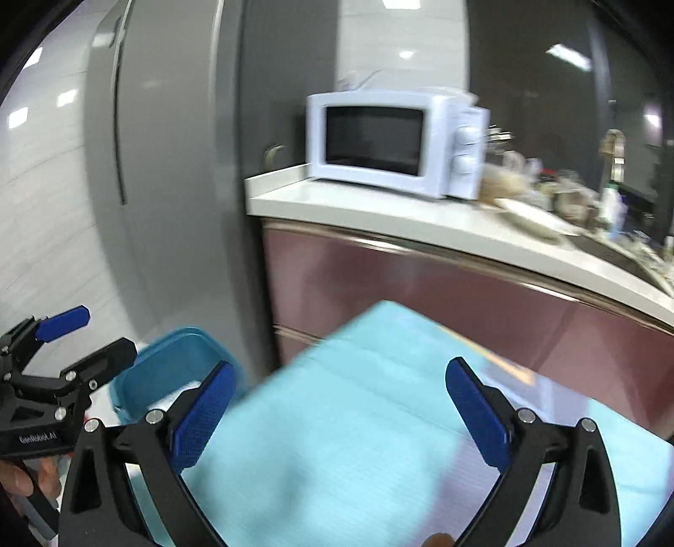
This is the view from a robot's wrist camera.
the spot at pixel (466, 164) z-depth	508 millimetres
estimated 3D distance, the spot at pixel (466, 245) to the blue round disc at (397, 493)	no blue round disc visible
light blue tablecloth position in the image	(358, 442)
